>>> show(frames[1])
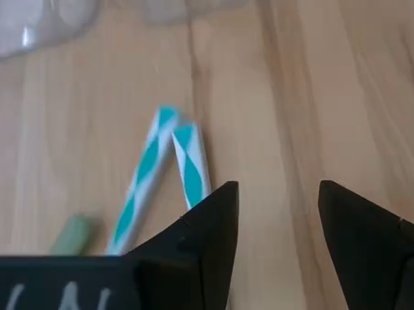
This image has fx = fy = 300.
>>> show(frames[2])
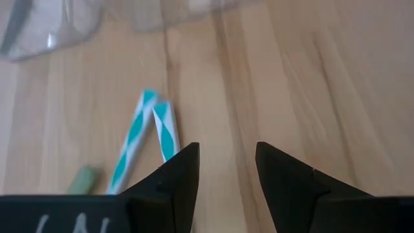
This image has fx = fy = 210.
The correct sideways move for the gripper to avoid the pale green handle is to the right.
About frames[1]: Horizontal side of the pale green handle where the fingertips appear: right
